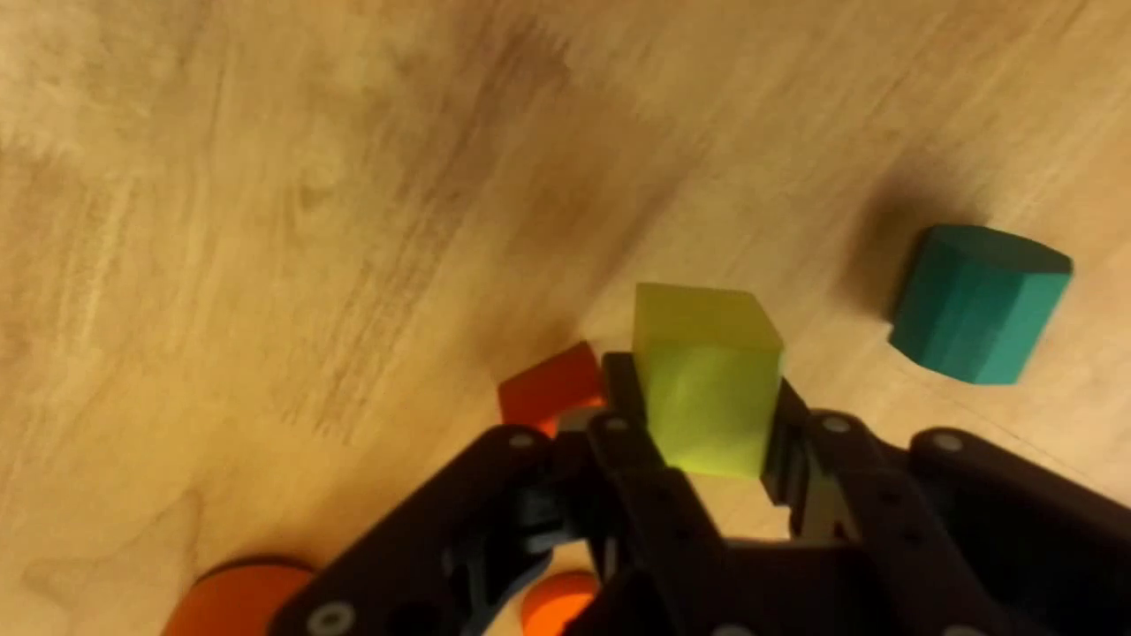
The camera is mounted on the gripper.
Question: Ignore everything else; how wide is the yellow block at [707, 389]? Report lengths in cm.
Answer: approx. 3.1 cm

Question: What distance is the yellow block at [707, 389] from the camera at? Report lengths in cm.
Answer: approx. 13.9 cm

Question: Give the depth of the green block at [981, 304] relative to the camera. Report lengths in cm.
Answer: approx. 18.6 cm

